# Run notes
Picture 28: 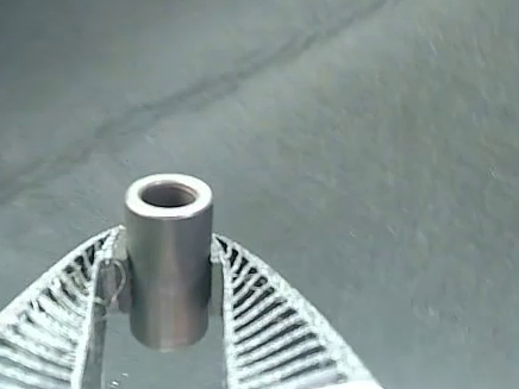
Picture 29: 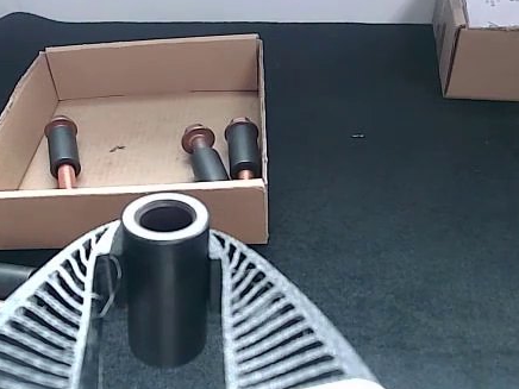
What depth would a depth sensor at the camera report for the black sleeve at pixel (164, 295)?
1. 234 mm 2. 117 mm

2.

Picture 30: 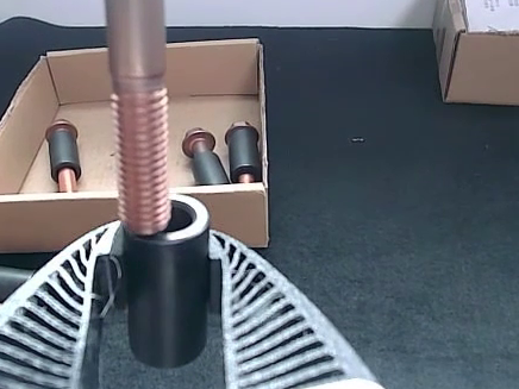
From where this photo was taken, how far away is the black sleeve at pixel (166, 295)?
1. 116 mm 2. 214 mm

1.

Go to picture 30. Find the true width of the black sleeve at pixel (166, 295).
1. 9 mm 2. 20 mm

2.

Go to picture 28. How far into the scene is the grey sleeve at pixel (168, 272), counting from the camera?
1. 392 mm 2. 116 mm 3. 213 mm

2.

